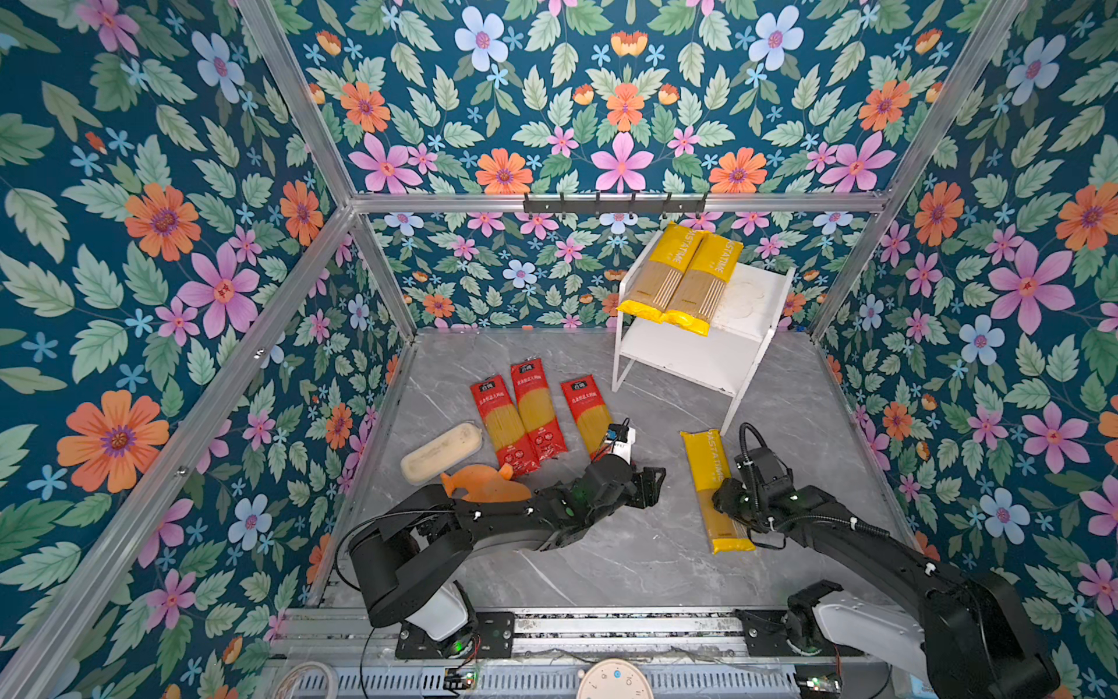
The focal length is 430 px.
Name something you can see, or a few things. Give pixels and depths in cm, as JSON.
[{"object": "aluminium base rail", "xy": [550, 631], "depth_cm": 77.1}, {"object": "white round timer", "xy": [615, 678], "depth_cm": 69.5}, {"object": "white two-tier shelf", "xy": [742, 332], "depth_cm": 77.5}, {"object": "black hook rail", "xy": [597, 207], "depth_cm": 92.7}]
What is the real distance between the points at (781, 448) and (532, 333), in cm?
72.1
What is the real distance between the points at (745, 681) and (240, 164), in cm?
118.7
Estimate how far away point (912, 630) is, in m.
0.505
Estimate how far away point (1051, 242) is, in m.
0.631
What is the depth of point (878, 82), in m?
0.780
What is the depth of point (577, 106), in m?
0.810
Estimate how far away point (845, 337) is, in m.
1.139
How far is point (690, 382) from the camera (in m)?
0.925
